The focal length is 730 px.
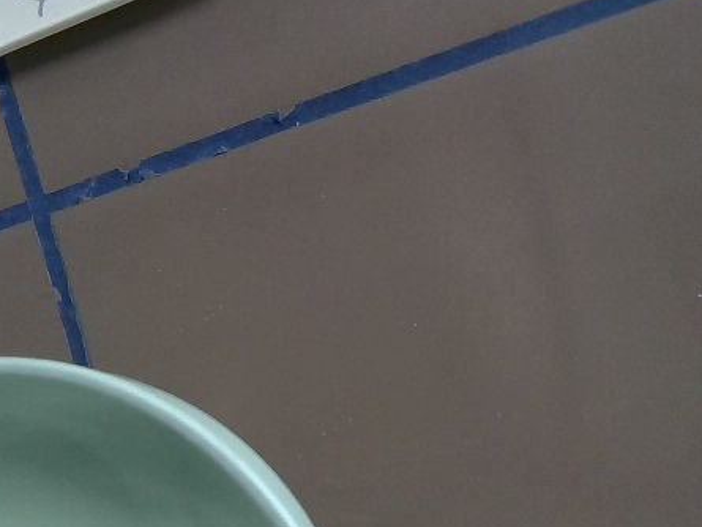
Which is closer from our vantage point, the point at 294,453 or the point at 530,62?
the point at 530,62

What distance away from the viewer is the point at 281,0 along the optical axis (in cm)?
33.4

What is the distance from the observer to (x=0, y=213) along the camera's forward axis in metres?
0.360

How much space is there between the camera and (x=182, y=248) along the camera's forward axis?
345mm

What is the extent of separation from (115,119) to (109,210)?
4.4 cm

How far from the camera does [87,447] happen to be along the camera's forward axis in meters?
0.185

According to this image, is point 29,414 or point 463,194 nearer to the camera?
point 29,414

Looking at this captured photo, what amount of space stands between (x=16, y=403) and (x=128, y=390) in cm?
3.0

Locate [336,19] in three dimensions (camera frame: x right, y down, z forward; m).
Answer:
(-0.007, -0.109, 0.331)

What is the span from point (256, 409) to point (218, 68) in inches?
6.35

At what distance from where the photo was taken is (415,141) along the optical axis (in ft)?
1.070

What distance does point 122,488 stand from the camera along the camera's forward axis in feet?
0.614

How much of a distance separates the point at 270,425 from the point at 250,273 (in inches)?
2.84

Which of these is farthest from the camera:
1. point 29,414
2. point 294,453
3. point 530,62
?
point 294,453

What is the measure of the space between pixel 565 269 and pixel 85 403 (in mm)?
211

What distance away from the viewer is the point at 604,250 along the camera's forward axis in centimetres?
31.5

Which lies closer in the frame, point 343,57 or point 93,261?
point 343,57

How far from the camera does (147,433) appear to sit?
186mm

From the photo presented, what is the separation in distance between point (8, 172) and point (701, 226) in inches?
12.62

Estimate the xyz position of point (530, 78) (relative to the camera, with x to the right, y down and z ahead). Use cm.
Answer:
(7.6, -7.8, 31.8)

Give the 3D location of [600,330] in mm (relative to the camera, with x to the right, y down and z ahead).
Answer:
(104, 28, 316)

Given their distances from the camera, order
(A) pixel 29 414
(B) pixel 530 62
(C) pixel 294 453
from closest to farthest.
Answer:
1. (A) pixel 29 414
2. (B) pixel 530 62
3. (C) pixel 294 453

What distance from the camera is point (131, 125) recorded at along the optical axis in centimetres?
34.7
